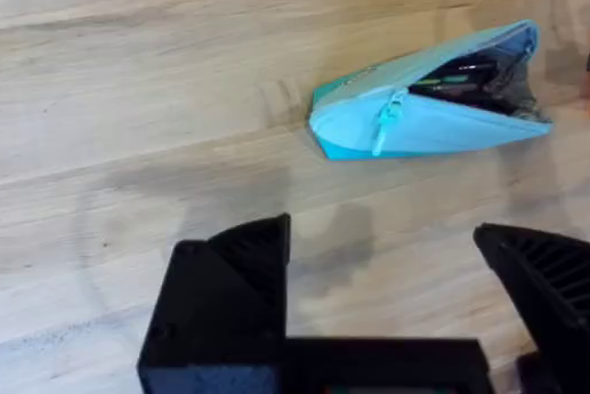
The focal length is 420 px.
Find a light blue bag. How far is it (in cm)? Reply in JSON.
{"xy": [374, 121], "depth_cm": 37.5}
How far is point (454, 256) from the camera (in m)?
0.47
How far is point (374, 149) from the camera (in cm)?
40.7
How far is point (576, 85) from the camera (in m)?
0.50
